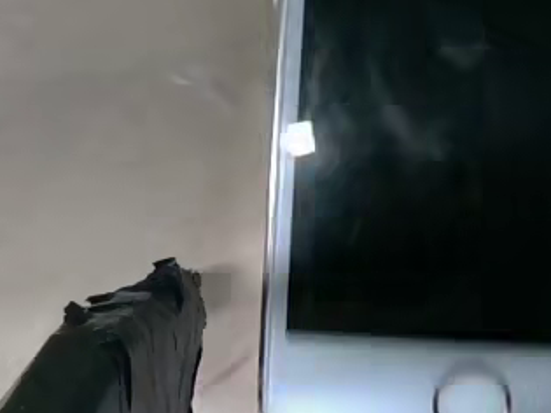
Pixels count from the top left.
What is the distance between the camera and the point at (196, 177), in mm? 110
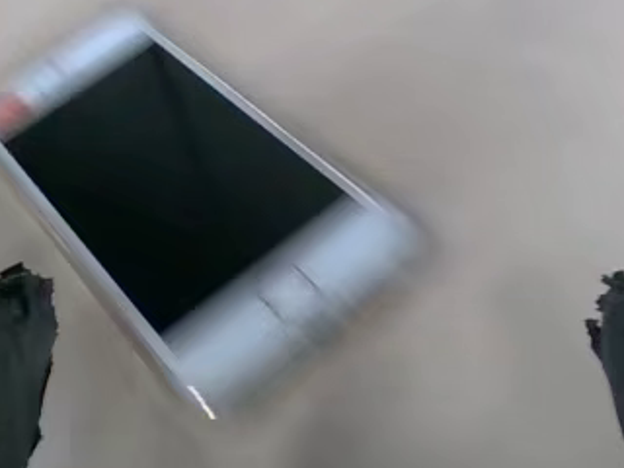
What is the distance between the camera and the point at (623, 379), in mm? 96
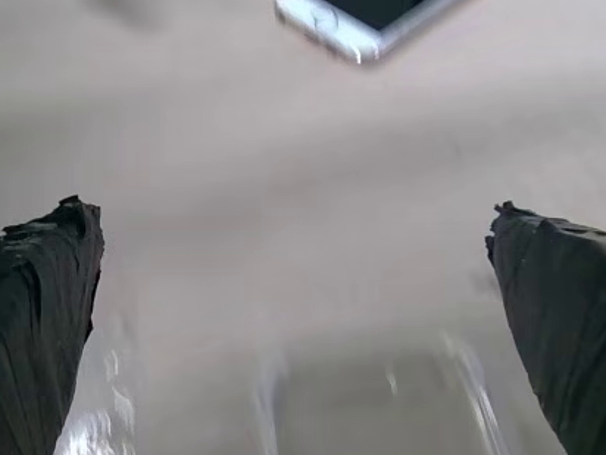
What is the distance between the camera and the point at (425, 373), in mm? 164
